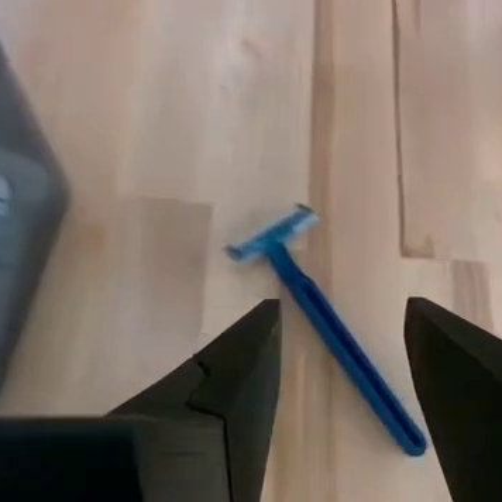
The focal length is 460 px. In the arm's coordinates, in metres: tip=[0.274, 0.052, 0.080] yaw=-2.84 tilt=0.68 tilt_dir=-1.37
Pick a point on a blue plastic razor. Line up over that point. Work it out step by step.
Blue plastic razor: at (333, 333)
Going straight down, the gripper lands at: (317, 359)
Gap right in the picture ≈ 0.006 m
Gap up in the picture ≈ 0.011 m
Picture right, in the arm's axes = (cos(yaw), sin(yaw)) = (cos(-2.84), sin(-2.84)) = (-0.955, -0.297)
Picture up, in the arm's axes = (-sin(yaw), cos(yaw)) = (0.297, -0.955)
Move = gap right × picture right + gap up × picture up = 0.006 × (-0.955, -0.297) + 0.011 × (0.297, -0.955) = (-0.002, -0.012) m
Target = tip + move = (0.274, 0.052) + (-0.002, -0.012) = (0.272, 0.040) m
Length of the move = √((-0.002)² + (-0.012)²) = 0.012 m
Lined up to begin with (within 0.02 m)? 0.012 < 0.02, so yes
